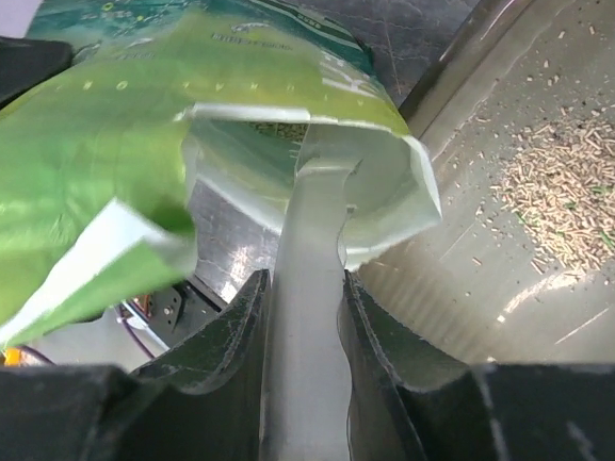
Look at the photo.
Guess how far the spot at (592, 81) is from the lens. I need it in centimetres. Leave out the unit.
Answer:
28.3
Please tell me the depth of the spot at (134, 174) as seen from the camera. I need it in centimetres. Leave out the unit.
Answer:
13.6
Which has the lower depth value, the spot at (605, 53) or the spot at (4, 195)?
Answer:
spot at (4, 195)
